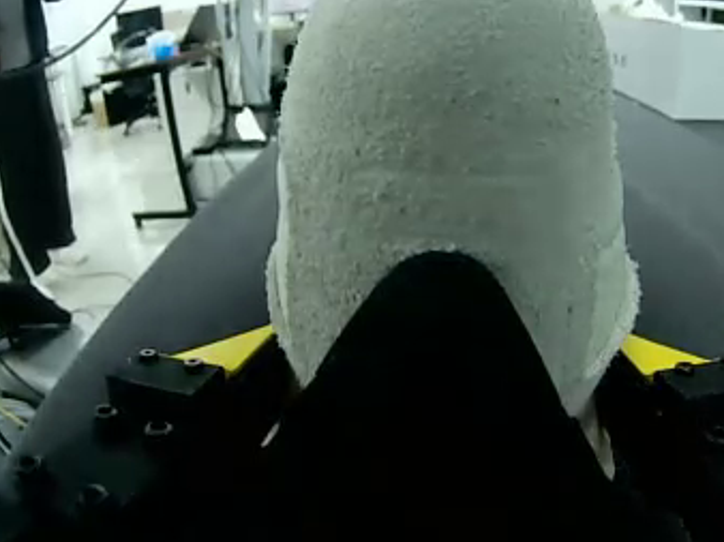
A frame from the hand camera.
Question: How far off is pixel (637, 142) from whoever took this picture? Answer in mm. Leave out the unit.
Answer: 311

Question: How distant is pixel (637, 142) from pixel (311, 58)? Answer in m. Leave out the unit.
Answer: 0.337

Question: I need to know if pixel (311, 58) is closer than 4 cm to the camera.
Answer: nope

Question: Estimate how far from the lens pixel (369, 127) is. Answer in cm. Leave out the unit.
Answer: 7.3

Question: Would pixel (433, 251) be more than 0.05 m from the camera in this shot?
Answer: yep

